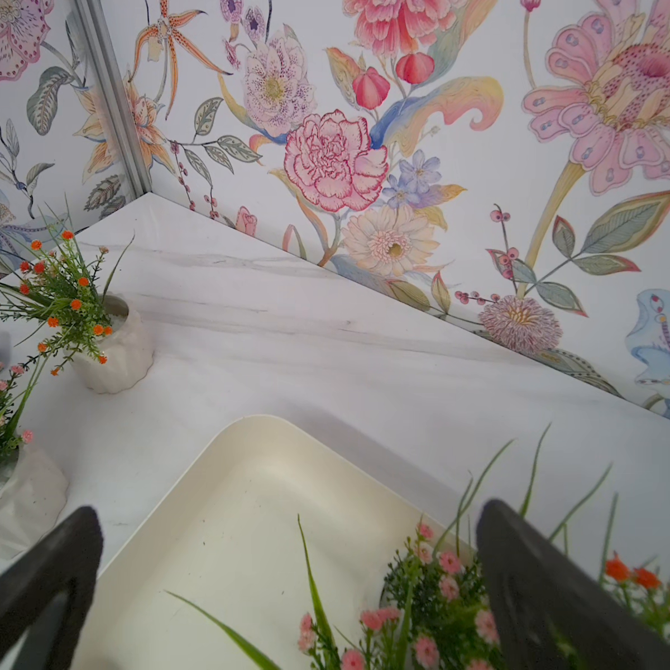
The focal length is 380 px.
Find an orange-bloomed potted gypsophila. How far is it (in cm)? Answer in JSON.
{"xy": [100, 329], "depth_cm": 34.8}
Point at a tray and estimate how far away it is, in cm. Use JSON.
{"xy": [215, 548], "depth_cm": 34.6}
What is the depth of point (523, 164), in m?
0.378
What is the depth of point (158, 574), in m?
0.329
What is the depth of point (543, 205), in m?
0.387
